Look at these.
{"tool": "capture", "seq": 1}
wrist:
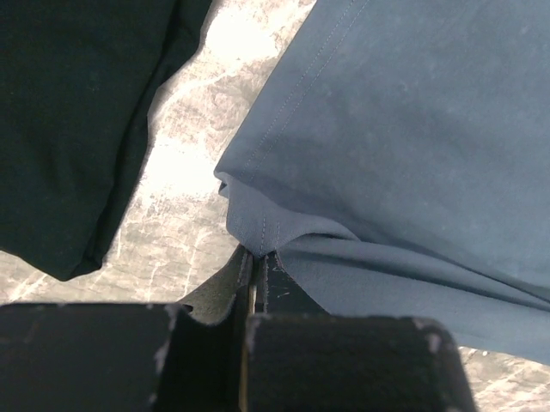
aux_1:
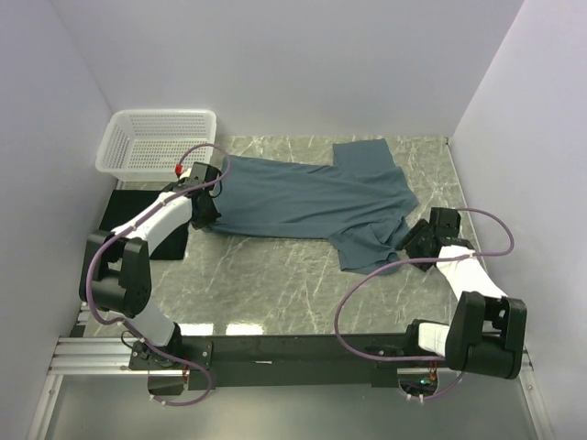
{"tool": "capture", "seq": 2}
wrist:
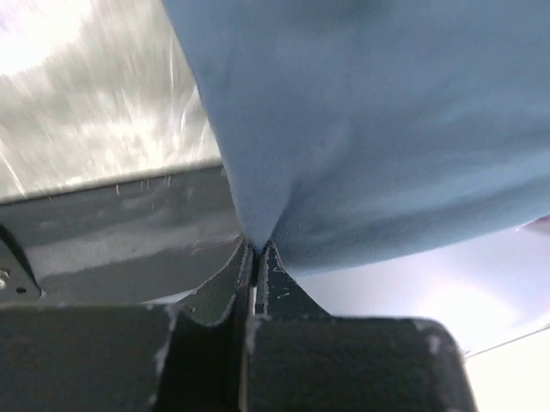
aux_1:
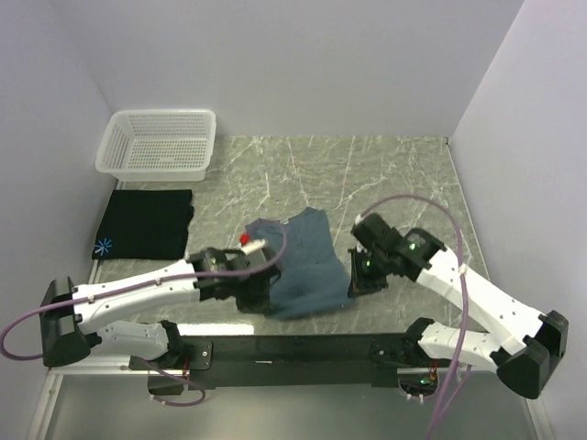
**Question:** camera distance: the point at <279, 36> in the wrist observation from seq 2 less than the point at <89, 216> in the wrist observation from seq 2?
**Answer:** yes

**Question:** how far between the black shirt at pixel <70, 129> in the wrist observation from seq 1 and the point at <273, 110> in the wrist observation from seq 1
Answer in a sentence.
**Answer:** Going straight from the black shirt at pixel <70, 129> in the wrist observation from seq 1 to the point at <273, 110> in the wrist observation from seq 1 covers 102mm.

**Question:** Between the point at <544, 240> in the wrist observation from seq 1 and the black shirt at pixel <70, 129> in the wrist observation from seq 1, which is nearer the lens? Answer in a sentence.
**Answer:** In the depth comparison of the black shirt at pixel <70, 129> in the wrist observation from seq 1 and the point at <544, 240> in the wrist observation from seq 1, the closer one is the black shirt at pixel <70, 129> in the wrist observation from seq 1.

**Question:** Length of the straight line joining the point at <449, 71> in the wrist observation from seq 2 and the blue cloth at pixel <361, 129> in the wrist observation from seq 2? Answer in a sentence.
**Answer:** Between the point at <449, 71> in the wrist observation from seq 2 and the blue cloth at pixel <361, 129> in the wrist observation from seq 2, the distance is 68mm.

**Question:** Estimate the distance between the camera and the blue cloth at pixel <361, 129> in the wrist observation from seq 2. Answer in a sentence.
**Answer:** Relative to the camera, the blue cloth at pixel <361, 129> in the wrist observation from seq 2 sits at a depth of 208mm.

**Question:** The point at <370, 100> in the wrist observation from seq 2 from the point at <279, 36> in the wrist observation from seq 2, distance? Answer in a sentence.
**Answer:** The actual distance between the point at <370, 100> in the wrist observation from seq 2 and the point at <279, 36> in the wrist observation from seq 2 is close to 67mm.

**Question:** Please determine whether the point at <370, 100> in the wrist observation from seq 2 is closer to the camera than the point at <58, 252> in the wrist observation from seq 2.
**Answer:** yes

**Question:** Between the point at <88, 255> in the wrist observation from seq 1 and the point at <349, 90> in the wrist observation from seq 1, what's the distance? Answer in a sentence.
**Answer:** The actual distance between the point at <88, 255> in the wrist observation from seq 1 and the point at <349, 90> in the wrist observation from seq 1 is close to 177mm.

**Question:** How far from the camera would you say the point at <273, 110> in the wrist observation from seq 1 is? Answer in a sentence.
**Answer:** From where the picture was taken, the point at <273, 110> in the wrist observation from seq 1 is about 181mm away.

